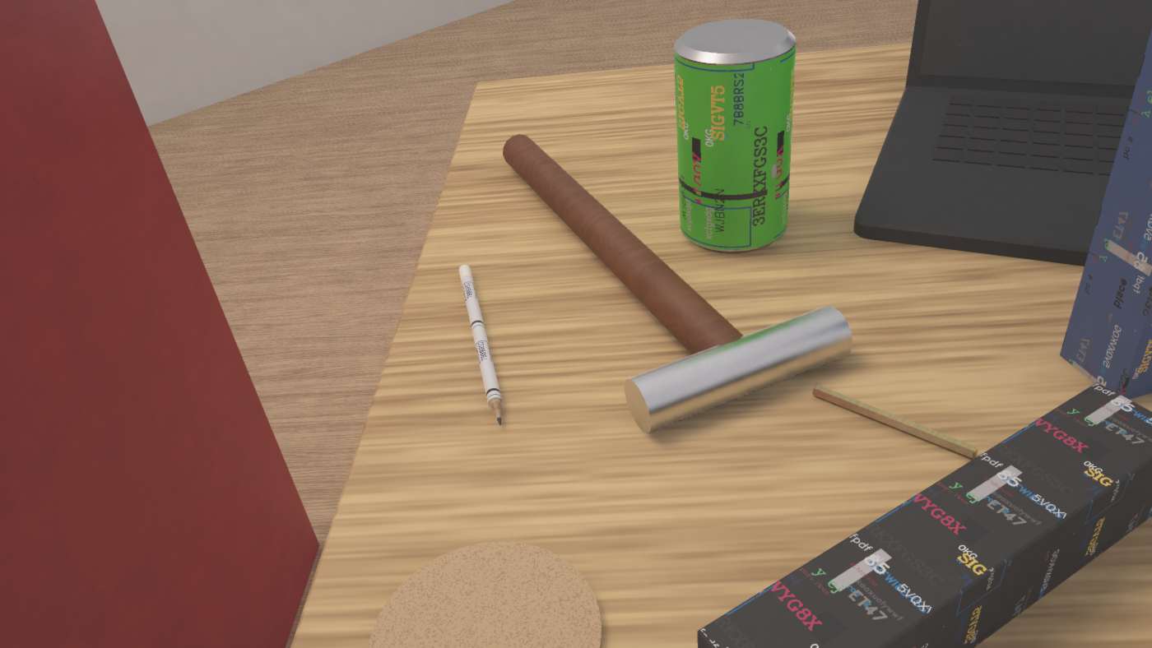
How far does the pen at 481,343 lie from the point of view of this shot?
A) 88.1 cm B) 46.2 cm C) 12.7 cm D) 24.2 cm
B) 46.2 cm
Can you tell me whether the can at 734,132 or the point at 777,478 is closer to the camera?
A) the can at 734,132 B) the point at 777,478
B) the point at 777,478
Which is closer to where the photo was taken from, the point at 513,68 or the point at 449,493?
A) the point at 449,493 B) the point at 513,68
A) the point at 449,493
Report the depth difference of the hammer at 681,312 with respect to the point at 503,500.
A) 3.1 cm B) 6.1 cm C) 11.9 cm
B) 6.1 cm
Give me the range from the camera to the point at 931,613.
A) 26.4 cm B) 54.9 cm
A) 26.4 cm
